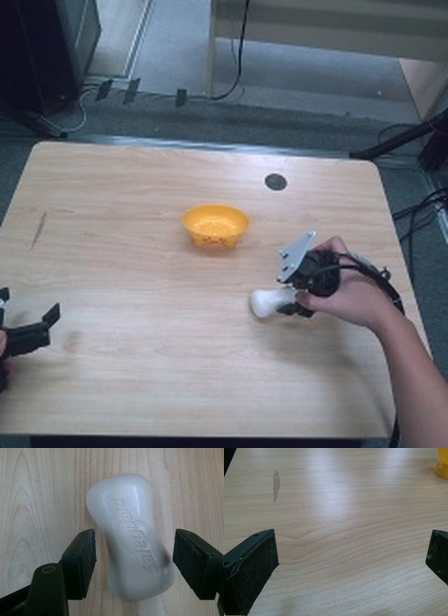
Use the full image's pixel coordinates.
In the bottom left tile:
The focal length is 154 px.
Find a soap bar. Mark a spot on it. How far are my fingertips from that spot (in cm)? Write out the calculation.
Where the fingertips would meet: pixel (135, 541), depth ≈ 11.2 cm
Soap bar: pixel (134, 543), depth ≈ 10.2 cm
Forward = object depth − fingertip depth = 10.2 − 11.2 = -1.0 cm
Right of the fingertips ≈ -0.1 cm
Down from the fingertips ≈ 0.1 cm
Straight-line distance = √(forward² + right² + down²) = √((-1.0)² + (-0.1)² + 0.1²) = 1.0 cm
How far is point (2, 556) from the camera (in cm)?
12.7
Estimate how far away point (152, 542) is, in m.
0.104
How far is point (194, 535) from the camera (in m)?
0.087
